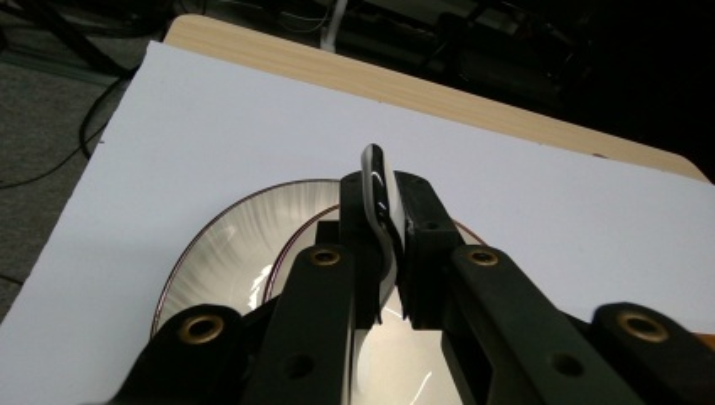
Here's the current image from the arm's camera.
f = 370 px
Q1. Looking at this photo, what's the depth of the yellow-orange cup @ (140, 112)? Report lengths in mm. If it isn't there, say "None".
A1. None

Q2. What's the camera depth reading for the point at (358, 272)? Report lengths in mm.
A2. 83

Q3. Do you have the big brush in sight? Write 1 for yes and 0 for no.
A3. 0

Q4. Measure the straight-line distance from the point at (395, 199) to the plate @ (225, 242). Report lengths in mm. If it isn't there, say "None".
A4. 117

